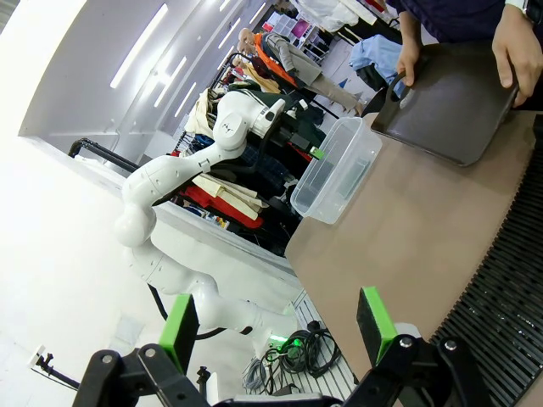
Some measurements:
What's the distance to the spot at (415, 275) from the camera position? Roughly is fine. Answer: 0.5 meters
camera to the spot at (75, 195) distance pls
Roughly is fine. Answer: 1.5 meters
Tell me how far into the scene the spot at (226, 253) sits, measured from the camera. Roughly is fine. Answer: 1.9 meters
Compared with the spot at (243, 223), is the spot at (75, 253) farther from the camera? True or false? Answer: false
